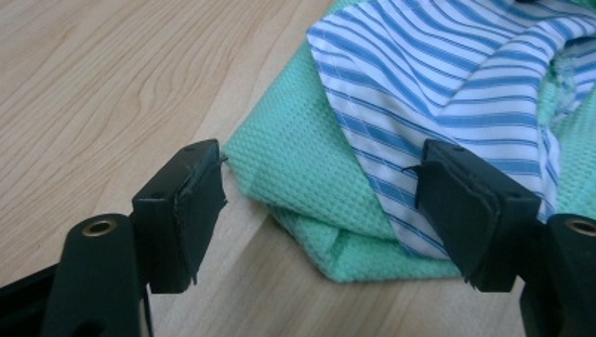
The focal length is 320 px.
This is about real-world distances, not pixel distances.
Say how far point (x=251, y=183) is from point (x=122, y=73). Answer: About 11.0 centimetres, straight-line.
depth of point (x=251, y=183) Answer: 10.4 centimetres or so.
How far is point (x=126, y=175) from point (x=245, y=144)? Answer: My estimate is 6.3 centimetres.
Need depth of point (x=245, y=144) from the camera. Answer: It's 10.7 centimetres away.
What's the depth of point (x=122, y=73) in this frame? Answer: About 16.4 centimetres from the camera.
